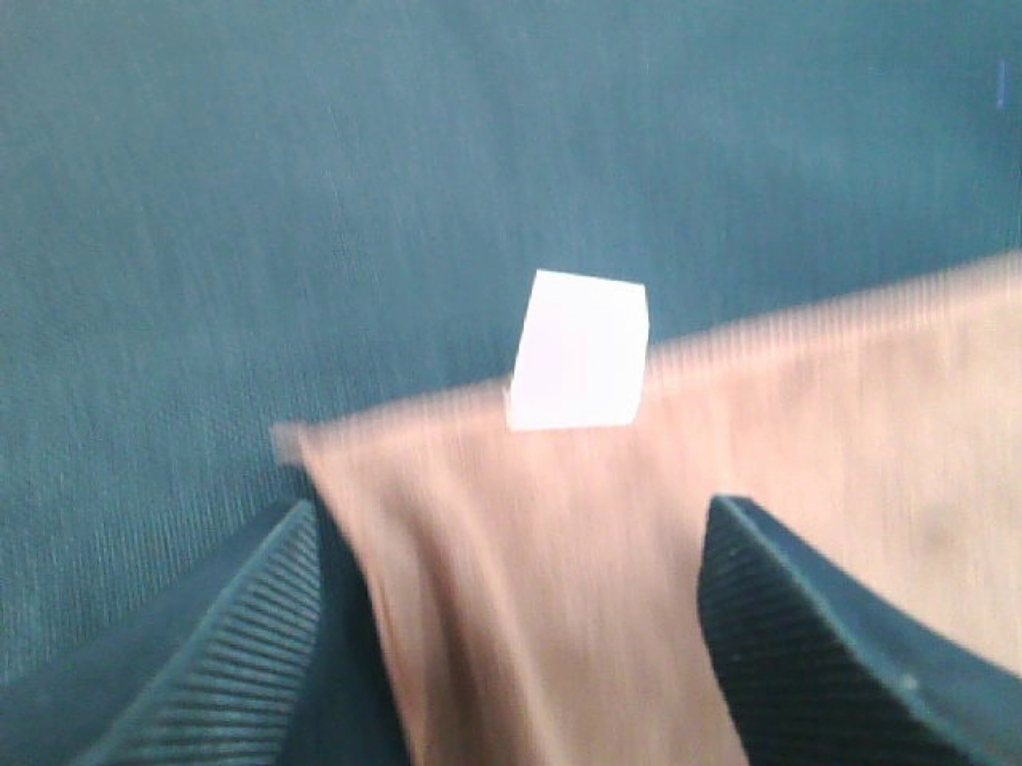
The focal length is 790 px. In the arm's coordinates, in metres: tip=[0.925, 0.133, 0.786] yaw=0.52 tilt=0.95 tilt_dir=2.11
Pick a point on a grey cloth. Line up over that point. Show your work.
Grey cloth: at (281, 211)
Spot straight below the gripper: (509, 633)
Error right in the picture ≈ -0.064 m
Error up in the picture ≈ 0.114 m
Picture right, in the arm's axes = (cos(yaw), sin(yaw)) = (cos(0.52), sin(0.52)) = (0.868, 0.497)
Picture up, in the arm's axes = (-sin(yaw), cos(yaw)) = (-0.497, 0.868)
Move = error right × picture right + error up × picture up = -0.064 × (0.868, 0.497) + 0.114 × (-0.497, 0.868) = (-0.112, 0.067) m
Goal = tip + move = (0.925, 0.133) + (-0.112, 0.067) = (0.813, 0.200) m
Distance to move = √((-0.112)² + 0.067²) = 0.131 m
Lined up before the move (within 0.02 m)? 0.131 ≥ 0.02, so no
